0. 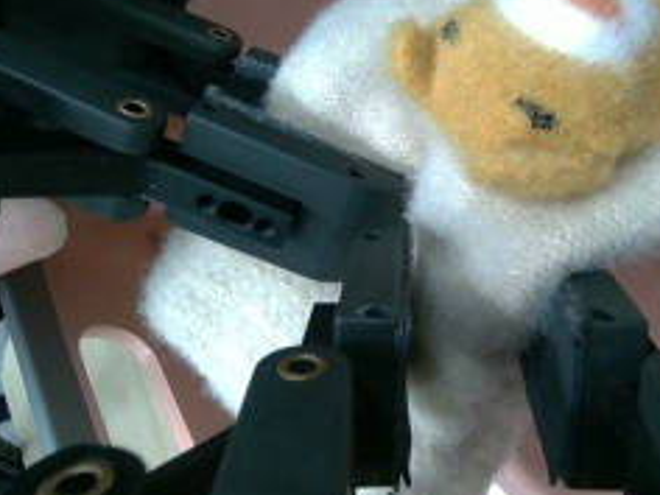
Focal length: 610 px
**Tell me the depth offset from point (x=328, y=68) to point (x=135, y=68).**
~0.8 inches.

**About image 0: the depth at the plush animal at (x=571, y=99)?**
~3.1 inches.

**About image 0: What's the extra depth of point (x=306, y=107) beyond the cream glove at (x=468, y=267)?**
~1.2 inches.

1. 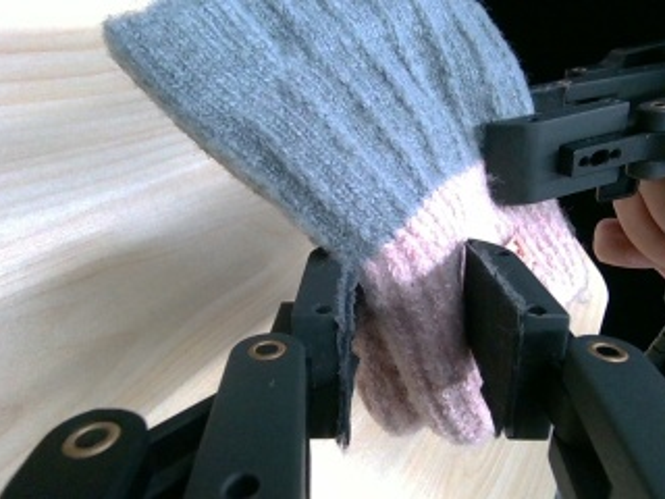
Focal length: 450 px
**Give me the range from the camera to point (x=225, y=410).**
~2.2 inches.

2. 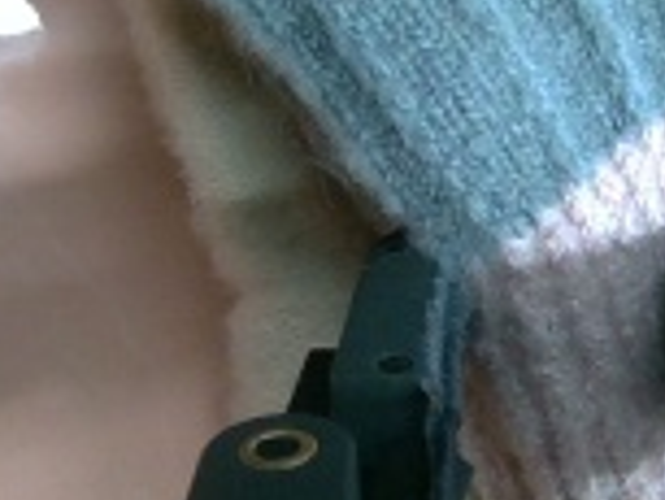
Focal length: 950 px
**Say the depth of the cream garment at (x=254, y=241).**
~6.6 inches.

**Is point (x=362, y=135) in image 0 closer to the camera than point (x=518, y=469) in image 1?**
Yes.

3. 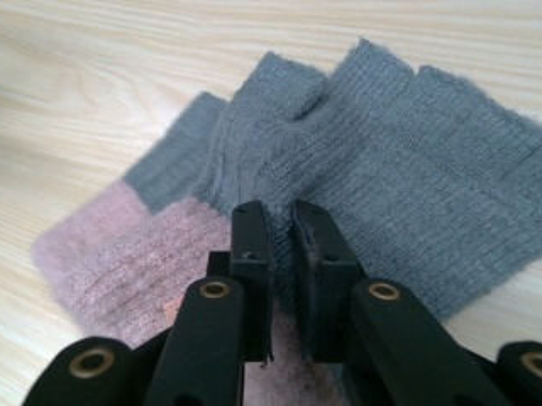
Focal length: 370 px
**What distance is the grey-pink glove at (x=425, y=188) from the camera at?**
~4.1 inches.

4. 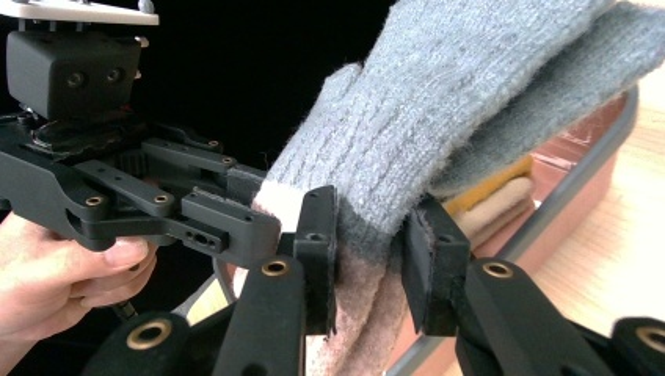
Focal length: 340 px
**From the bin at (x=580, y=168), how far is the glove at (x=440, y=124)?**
~4.6 inches.

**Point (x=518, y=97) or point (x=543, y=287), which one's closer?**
Point (x=518, y=97).

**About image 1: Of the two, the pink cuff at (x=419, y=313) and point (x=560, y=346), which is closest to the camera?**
Point (x=560, y=346).

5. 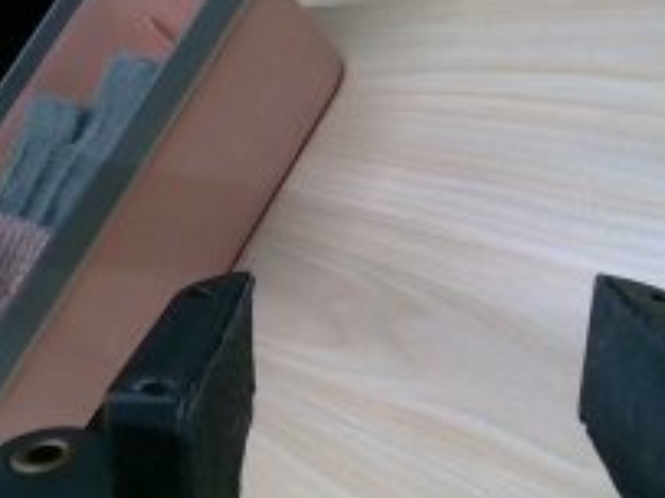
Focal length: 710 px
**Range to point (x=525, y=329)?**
~9.4 inches.

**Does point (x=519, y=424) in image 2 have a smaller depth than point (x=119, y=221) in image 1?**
Yes.

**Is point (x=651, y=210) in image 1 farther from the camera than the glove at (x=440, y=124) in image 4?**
Yes.

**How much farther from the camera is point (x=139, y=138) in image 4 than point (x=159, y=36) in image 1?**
3.4 inches.

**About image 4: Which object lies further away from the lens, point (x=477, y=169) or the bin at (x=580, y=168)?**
The bin at (x=580, y=168).

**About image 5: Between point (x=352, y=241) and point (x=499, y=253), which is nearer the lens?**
Point (x=499, y=253).

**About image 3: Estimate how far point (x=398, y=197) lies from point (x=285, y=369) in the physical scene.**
~2.2 inches.

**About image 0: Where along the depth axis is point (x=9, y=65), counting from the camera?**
~3.7 inches.

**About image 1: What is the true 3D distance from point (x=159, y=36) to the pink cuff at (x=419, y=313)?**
~2.9 inches.

